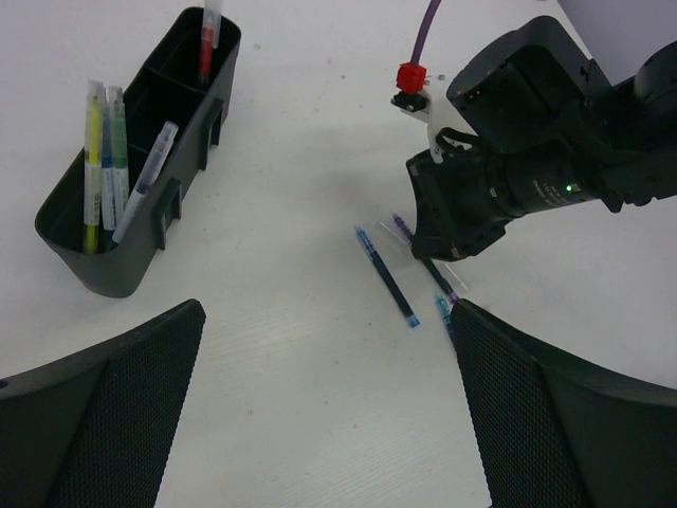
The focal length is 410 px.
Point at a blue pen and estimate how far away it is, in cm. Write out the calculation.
Position in the image: (370, 249)
Edge pixels: (356, 226), (415, 325)
Apparent size = sqrt((415 - 356)^2 + (325 - 226)^2) = 115 px
True size ≈ 11.8 cm
Depth = focal length * true size / apparent size = 410 * 11.8 / 115 = 42.1 cm
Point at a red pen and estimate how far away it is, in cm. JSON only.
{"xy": [213, 36], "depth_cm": 34.9}
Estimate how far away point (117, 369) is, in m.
0.10
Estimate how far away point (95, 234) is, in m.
0.30
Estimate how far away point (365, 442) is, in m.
0.36
